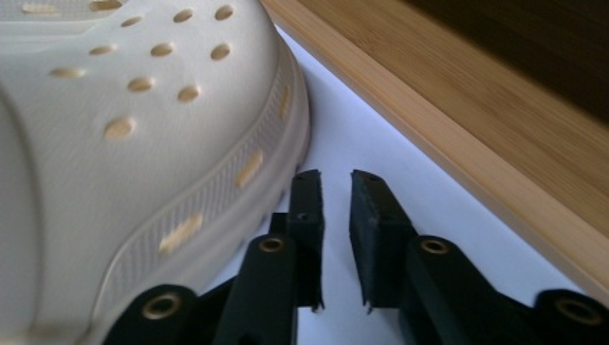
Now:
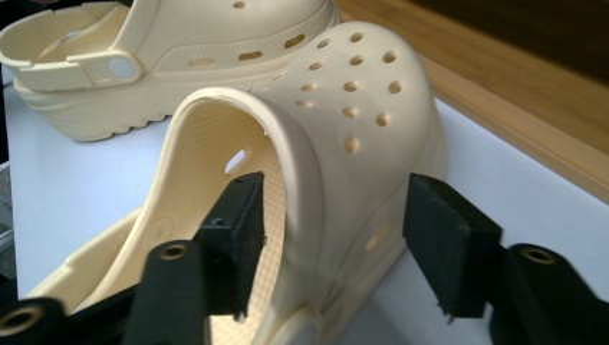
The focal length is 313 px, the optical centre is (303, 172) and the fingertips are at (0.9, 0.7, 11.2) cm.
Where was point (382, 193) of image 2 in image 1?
[166, 189]
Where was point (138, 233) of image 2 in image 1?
out of view
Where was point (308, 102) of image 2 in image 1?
[79, 71]
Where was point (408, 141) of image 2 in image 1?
[219, 119]
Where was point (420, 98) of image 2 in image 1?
[249, 66]
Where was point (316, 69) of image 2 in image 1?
[128, 26]
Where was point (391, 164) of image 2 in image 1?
[185, 150]
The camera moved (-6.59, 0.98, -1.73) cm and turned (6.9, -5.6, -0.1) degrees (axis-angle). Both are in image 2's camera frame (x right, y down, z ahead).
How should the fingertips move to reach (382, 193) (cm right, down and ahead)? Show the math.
Same point in image 1: (166, 189)
Lens distortion: small
Without the rotation = (166, 189) rotated by (-6.9, 5.6, 0.1) degrees = (199, 226)
Parallax in x = 199 − 382 = -183 px
Pixels from centre = 199 − 303 = -104 px
Depth = (focal length × move right − pixels from centre × move ahead) / parallax = (313 × (-6.59) − (-104) × (-1.73)) / (-183) = (-2062.67 − 179.92) / (-183) = -2242.59 / (-183) = 12.3 cm
Right of the camera = (x − centre x) × depth / focal length = (382 − 303) × 12.3 / 313 = 3.1 cm
Down from the camera = (y − centre y) × depth / focal length = (193 − 172) × 12.3 / 313 = 0.8 cm
From the fingertips = (right, down, depth) − fingertips = (3.1, 0.8, 12.3) − (0.9, 0.7, 11.2) = (2.2, 0.1, 1.1) cm
Between the fingers? maybe
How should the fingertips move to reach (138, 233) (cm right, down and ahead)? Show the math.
Same point in image 1: out of view, so can't triangulate
Estimated depth ≈ 13.2 cm
Right of the camera = (x − centre x) × depth / focal length = (138 − 303) × 13.2 / 313 = -7.0 cm
Down from the camera = (y − centre y) × depth / focal length = (233 − 172) × 13.2 / 313 = 2.6 cm
From the fingertips = (right, down, depth) − fingertips = (-7.0, 2.6, 13.2) − (0.9, 0.7, 11.2) = (-7.9, 1.9, 2.0) cm
Between the fingers? no
